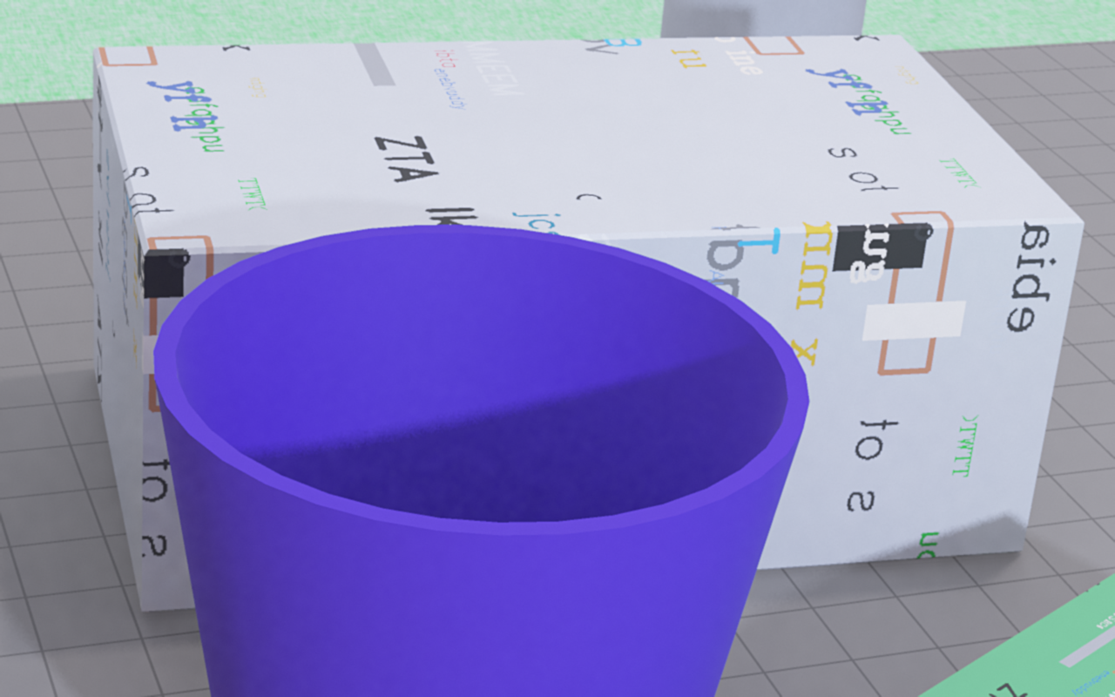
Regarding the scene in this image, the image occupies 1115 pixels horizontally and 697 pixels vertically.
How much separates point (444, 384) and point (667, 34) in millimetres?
263

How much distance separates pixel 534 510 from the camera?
1.358ft

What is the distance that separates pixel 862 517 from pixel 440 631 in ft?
0.537

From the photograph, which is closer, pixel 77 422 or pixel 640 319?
pixel 640 319

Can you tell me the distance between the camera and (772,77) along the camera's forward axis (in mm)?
511

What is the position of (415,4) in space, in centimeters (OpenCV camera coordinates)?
(-17.3, -41.8, 318.5)

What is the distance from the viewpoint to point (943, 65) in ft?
2.372

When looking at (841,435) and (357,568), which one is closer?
(357,568)

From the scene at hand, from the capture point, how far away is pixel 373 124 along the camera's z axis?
475mm

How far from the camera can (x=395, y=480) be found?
0.411 meters

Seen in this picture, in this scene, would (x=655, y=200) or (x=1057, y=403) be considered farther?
(x=1057, y=403)

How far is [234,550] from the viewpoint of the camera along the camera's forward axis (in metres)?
0.342

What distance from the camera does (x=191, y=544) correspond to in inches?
14.05

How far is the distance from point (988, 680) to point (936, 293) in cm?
8.9

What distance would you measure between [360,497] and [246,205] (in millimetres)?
60

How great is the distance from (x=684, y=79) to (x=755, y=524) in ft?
0.571

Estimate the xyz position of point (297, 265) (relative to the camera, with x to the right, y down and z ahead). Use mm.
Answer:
(-39, -12, 391)

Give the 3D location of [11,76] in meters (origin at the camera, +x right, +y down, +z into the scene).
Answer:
(-0.601, -0.300, 2.884)

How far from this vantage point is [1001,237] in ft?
1.508

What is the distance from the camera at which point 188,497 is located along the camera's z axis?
0.350m

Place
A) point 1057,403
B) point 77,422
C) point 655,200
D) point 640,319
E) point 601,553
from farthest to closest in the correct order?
1. point 1057,403
2. point 77,422
3. point 655,200
4. point 640,319
5. point 601,553

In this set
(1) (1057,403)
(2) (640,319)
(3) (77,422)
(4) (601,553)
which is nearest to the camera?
(4) (601,553)

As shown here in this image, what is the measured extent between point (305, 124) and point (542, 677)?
163mm
